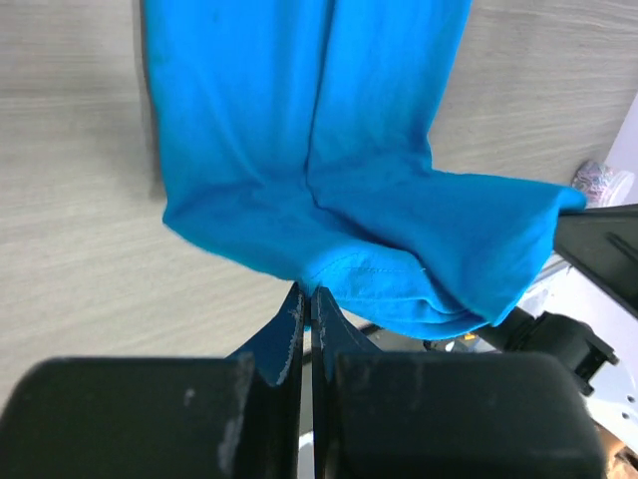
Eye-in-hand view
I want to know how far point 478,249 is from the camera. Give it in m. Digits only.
0.188
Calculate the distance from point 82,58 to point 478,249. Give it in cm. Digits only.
19.7
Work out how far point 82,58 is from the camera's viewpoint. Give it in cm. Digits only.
16.6
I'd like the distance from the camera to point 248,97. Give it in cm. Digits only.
21.4
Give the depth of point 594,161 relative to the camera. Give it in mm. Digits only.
545
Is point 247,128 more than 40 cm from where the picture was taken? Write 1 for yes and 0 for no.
0
